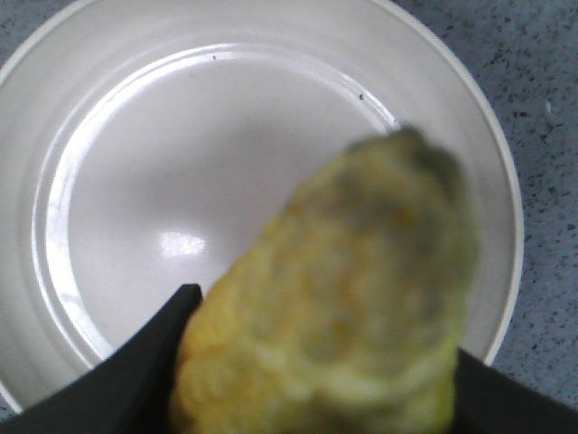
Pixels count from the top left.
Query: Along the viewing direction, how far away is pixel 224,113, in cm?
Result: Around 16.4 cm.
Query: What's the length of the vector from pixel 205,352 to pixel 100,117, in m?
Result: Around 0.112 m.
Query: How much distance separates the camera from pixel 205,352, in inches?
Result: Around 3.2 in.
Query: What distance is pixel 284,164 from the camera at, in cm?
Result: Around 16.8 cm.
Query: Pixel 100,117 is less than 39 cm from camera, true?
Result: Yes.
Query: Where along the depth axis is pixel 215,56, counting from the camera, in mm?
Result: Around 160 mm.
